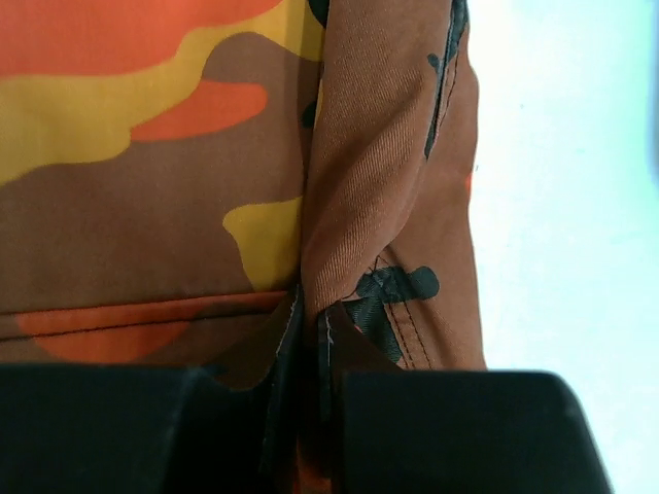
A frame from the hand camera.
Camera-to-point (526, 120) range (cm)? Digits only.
21.7
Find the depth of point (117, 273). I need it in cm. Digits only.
12.5
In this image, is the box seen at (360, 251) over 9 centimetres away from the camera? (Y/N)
Not in the image.
